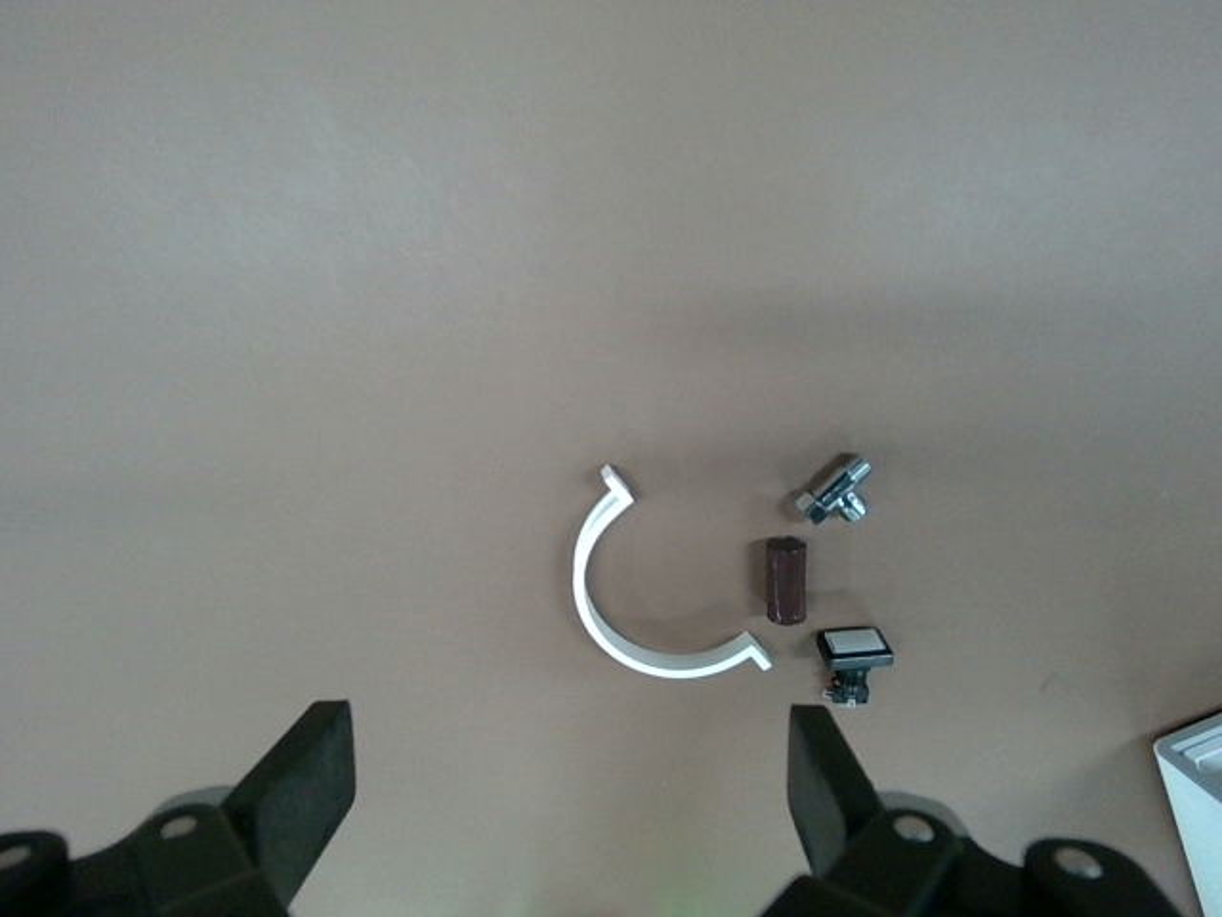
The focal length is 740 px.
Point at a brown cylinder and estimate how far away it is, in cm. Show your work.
Position in the image: (783, 553)
Edges: (786, 537), (786, 623)
Size in the image = 623 − 537 = 86 px
Real size ≈ 6.6 cm
Depth = focal length × real size / size in the image = 740 × 6.6 / 86 = 56.8 cm
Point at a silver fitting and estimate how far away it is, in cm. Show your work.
Position in the image: (833, 495)
Edges: (815, 522), (870, 467)
Size in the image = √((870 − 815)² + (522 − 467)²) = 78 px
Real size ≈ 5.6 cm
Depth = focal length × real size / size in the image = 740 × 5.6 / 78 = 53.1 cm
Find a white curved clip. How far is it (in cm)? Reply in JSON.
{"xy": [707, 663], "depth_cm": 57.4}
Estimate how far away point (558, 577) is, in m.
0.564
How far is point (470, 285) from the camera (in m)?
0.504
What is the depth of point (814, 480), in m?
0.554
